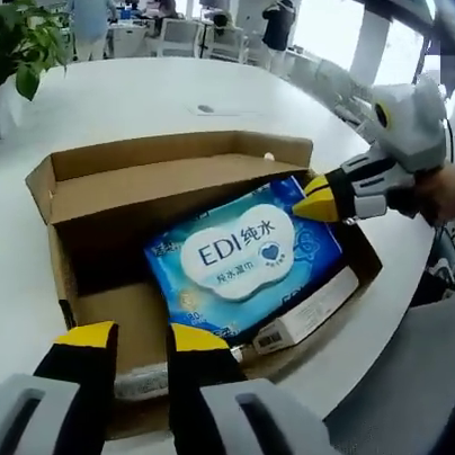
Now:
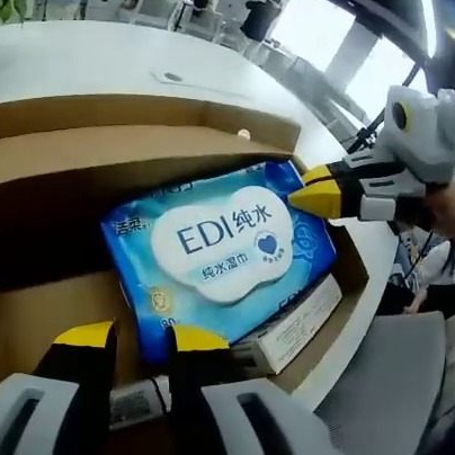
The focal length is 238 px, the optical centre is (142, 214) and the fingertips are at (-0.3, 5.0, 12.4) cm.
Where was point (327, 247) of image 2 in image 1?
[331, 247]
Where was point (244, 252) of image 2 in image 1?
[250, 260]
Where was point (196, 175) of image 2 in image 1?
[214, 202]
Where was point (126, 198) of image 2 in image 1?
[160, 230]
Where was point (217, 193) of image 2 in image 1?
[230, 215]
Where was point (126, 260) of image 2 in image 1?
[162, 273]
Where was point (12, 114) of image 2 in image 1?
[78, 158]
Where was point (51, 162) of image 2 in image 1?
[113, 198]
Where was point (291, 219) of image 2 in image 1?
[294, 227]
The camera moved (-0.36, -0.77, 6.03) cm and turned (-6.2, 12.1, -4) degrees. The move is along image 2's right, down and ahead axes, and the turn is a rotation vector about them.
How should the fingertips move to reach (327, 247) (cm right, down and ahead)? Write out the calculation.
Match in image 1: (331, 247)
Lens distortion: too large to triangulate
Depth by eye ≈ 15.1 cm
Right of the camera ≈ 15.2 cm
Down from the camera ≈ 2.7 cm
From the fingertips = (right, down, depth) − fingertips = (15.2, 2.7, 15.1) − (-0.3, 5.0, 12.4) = (15.5, -2.3, 2.7) cm
Between the fingers? no
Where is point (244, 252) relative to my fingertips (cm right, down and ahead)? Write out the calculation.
Match in image 1: (250, 260)
Lens distortion: too large to triangulate
Depth by eye ≈ 14.4 cm
Right of the camera ≈ 6.7 cm
Down from the camera ≈ 2.5 cm
From the fingertips = (right, down, depth) − fingertips = (6.7, 2.5, 14.4) − (-0.3, 5.0, 12.4) = (7.0, -2.5, 2.0) cm
Between the fingers? no
